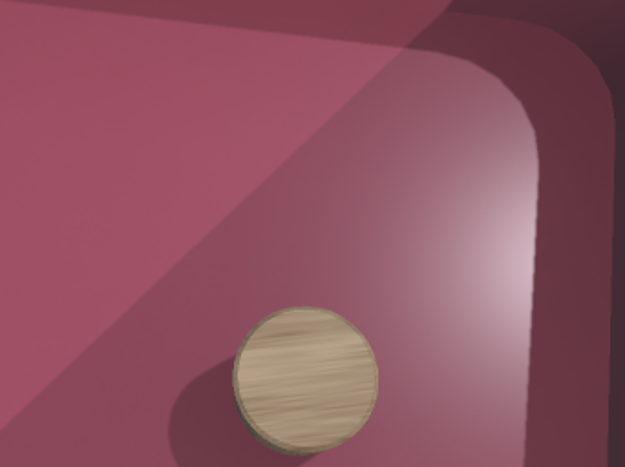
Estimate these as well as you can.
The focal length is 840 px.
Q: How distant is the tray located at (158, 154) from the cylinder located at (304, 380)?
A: ~2.3in
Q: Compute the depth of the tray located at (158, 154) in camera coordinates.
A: ~6.5in
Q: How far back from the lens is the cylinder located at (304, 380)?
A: ~5.1in
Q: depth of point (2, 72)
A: ~6.6in
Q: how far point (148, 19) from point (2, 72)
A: ~1.3in
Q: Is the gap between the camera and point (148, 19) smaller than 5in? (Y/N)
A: N
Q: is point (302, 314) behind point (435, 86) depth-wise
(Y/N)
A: N
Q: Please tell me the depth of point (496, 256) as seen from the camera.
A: ~6.5in
